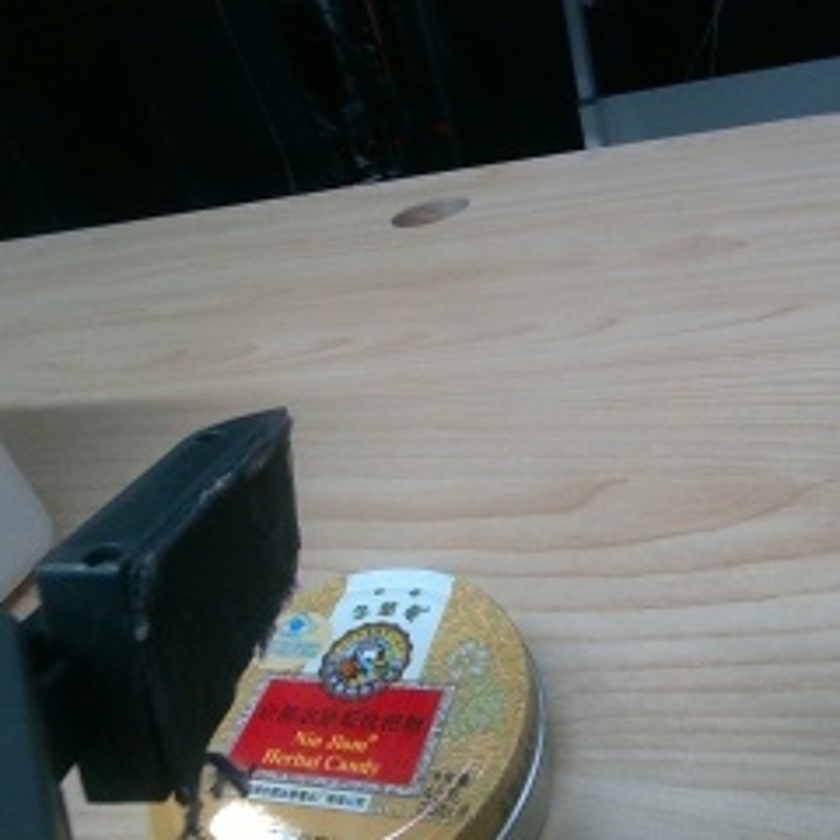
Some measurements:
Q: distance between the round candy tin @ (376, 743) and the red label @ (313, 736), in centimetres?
Approx. 1.3 centimetres
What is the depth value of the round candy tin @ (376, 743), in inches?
Approx. 5.1 inches
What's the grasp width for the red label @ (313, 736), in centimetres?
Approx. 1.4 centimetres
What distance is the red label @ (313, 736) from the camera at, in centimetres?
Approx. 13.4 centimetres
